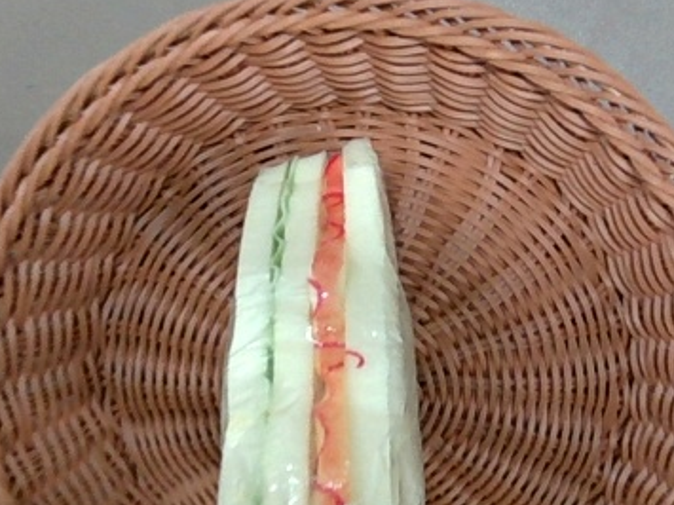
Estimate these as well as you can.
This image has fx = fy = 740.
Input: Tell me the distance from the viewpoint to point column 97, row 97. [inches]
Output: 10.0 inches.
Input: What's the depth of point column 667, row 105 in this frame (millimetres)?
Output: 279 millimetres.
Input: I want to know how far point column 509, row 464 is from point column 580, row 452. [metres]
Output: 0.029 metres.
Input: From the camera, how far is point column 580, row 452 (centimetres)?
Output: 29.1 centimetres.
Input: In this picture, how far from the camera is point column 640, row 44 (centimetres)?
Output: 27.7 centimetres.
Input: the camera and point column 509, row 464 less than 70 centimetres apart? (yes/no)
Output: Yes.
